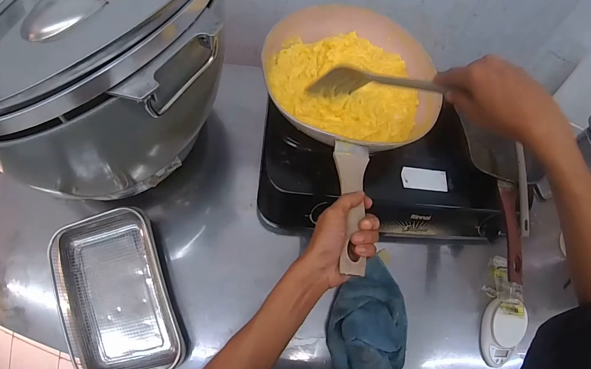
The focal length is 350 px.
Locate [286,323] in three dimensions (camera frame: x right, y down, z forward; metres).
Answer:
(-0.009, 0.155, 0.362)

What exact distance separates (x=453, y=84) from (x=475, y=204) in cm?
37.2

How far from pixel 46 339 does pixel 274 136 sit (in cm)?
63.3

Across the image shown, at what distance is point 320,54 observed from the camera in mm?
576

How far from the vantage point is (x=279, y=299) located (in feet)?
1.211

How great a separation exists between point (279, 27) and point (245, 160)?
526mm

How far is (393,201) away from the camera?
599 mm

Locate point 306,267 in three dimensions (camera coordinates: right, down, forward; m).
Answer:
(0.013, 0.091, 0.371)

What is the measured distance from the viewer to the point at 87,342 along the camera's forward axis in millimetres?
496

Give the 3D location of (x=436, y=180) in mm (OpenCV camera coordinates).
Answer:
(264, -7, 605)

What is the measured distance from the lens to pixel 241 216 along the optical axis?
1123 mm

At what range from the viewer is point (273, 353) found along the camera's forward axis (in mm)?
354

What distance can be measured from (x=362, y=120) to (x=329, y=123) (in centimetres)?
6.0

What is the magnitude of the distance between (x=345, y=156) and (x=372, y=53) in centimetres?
24.1

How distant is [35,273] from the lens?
21.61 inches

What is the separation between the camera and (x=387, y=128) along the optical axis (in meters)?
0.538

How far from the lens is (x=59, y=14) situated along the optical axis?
0.342 metres

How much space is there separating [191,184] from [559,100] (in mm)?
1005
